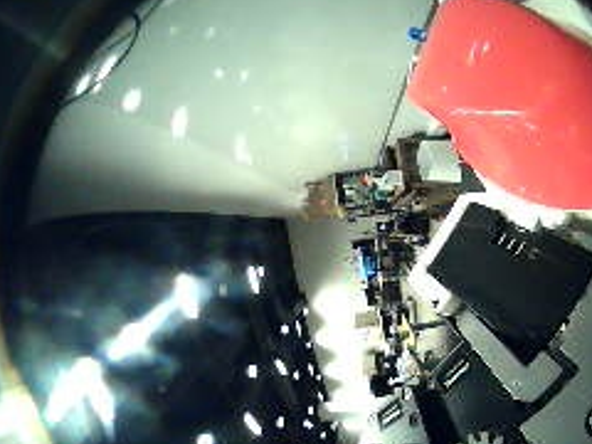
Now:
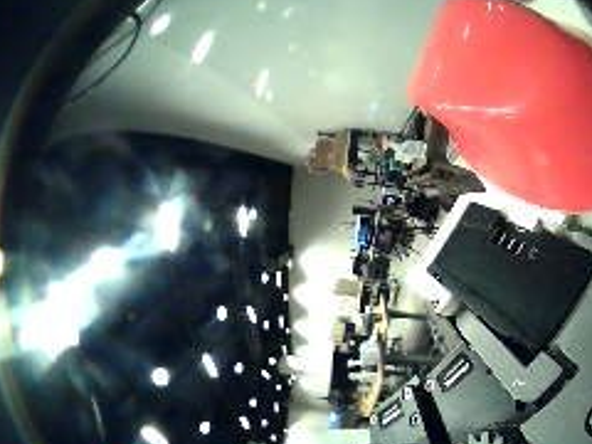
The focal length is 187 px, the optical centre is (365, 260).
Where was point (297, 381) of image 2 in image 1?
[340, 425]
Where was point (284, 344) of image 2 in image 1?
[319, 391]
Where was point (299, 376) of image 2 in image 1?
[342, 419]
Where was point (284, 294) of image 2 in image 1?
[308, 342]
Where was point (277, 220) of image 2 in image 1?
[284, 274]
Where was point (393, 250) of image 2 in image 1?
[399, 270]
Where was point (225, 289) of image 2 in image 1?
[250, 347]
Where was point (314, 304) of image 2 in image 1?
[339, 345]
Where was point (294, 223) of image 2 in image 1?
[300, 273]
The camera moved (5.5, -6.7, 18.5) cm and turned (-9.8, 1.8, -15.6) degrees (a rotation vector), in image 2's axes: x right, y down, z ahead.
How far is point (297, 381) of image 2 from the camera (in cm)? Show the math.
Match in image 1: (340, 425)
Lens distortion: too large to triangulate
Estimated depth ≈ 674.7 cm
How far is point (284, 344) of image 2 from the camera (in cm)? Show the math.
Match in image 1: (319, 391)
Lens distortion: too large to triangulate
Estimated depth ≈ 678.4 cm
